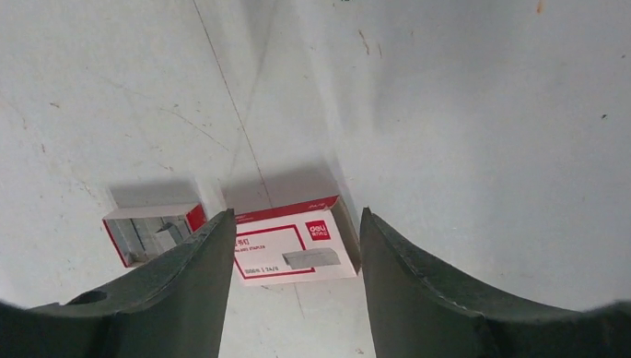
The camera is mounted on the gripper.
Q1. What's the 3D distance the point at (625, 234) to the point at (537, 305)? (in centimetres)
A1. Close to 11.1 centimetres.

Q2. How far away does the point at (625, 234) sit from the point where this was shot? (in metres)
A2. 0.151 metres, roughly.

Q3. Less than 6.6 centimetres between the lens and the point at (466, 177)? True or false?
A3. False.

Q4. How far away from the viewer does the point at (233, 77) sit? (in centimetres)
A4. I'd estimate 17.9 centimetres.

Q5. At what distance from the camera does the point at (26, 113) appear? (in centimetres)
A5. Around 23.8 centimetres.

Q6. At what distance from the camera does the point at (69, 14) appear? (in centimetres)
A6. Looks like 19.6 centimetres.

